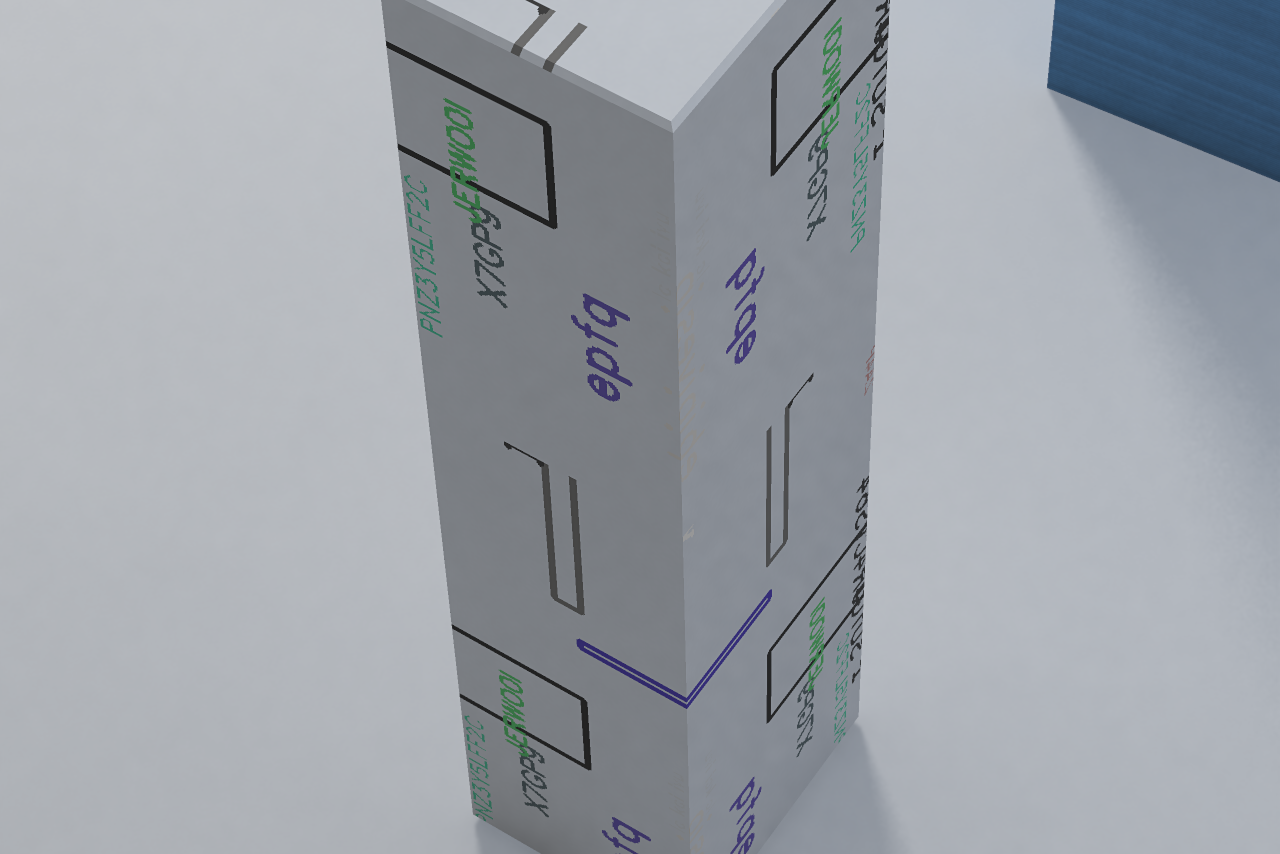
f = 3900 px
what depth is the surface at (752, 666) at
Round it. 56 cm.
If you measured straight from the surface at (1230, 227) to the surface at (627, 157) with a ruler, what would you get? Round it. 25 cm.
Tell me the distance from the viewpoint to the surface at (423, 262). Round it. 50 cm.
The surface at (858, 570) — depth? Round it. 59 cm.
